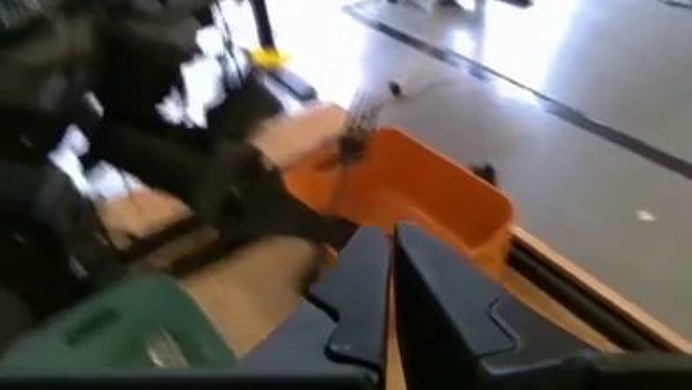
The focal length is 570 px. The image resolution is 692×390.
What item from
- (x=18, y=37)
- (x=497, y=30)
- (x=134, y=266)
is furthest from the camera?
(x=497, y=30)

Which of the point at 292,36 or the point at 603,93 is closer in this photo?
the point at 603,93

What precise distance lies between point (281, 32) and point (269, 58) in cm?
45.8

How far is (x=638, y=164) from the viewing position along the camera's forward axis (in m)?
1.911

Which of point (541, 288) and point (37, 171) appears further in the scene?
point (541, 288)

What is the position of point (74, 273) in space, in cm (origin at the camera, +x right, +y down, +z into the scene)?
(-24.3, 6.9, 50.9)

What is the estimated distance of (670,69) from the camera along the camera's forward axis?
91.19 inches

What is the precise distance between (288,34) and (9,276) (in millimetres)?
2736

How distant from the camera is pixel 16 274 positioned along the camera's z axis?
470 millimetres

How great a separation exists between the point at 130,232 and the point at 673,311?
54.86 inches

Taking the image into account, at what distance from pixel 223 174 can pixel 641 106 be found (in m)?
2.165

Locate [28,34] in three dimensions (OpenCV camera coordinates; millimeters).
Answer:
(-423, -214, 732)

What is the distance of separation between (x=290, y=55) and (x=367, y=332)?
113.93 inches

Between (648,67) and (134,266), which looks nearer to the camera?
(134,266)

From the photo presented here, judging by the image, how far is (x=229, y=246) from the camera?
60.3cm

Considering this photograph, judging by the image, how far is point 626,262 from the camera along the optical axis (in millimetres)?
1615

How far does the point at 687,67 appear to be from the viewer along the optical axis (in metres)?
2.311

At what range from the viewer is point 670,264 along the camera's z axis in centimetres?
159.0

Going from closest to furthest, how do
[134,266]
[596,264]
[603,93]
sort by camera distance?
[134,266] < [596,264] < [603,93]

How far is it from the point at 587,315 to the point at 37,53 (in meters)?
0.699

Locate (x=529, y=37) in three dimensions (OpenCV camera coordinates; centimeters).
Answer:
(86.9, -74.8, 266.5)

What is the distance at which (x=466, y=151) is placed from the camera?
2.079 meters

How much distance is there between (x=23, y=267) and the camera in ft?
1.531
